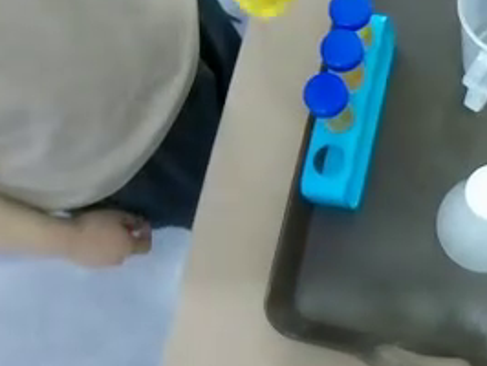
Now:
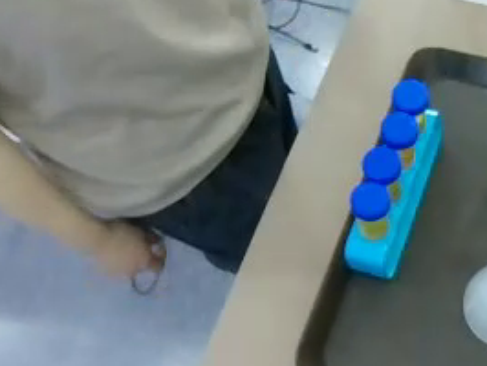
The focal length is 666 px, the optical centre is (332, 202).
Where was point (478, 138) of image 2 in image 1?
[436, 37]
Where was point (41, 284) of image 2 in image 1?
hidden
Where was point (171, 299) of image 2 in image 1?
hidden
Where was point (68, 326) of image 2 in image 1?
[58, 261]
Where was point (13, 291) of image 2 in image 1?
out of view
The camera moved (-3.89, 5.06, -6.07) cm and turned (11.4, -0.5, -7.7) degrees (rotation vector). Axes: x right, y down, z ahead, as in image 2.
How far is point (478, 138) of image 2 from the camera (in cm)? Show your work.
In image 1: (436, 37)
Lens distortion: too large to triangulate
Estimated depth ≈ 69.4 cm
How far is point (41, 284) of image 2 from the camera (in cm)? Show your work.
In image 1: hidden, so can't triangulate
Estimated depth ≈ 177.1 cm
